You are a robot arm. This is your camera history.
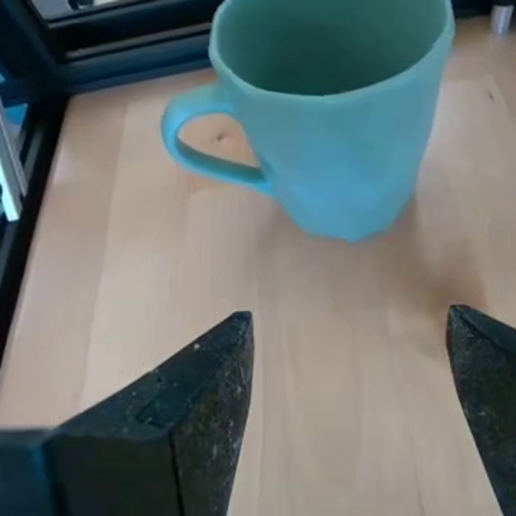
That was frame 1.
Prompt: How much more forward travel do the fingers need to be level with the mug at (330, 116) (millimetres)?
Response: 69 millimeters.

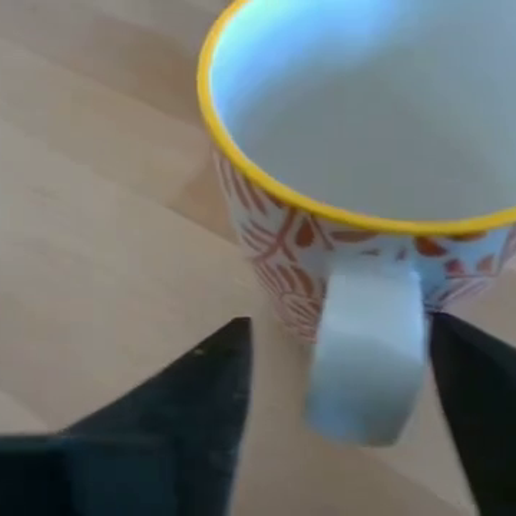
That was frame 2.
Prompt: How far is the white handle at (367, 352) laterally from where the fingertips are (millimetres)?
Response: 2 millimeters right.

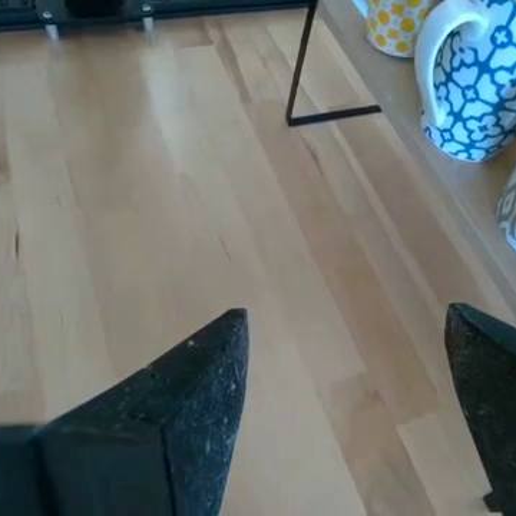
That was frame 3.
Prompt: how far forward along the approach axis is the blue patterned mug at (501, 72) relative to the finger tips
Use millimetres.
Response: 171 millimeters.

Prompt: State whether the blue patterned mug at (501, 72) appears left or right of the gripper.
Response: Right.

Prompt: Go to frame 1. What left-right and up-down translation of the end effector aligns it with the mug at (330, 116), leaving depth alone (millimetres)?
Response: 0 millimeters left, then 45 millimeters up.

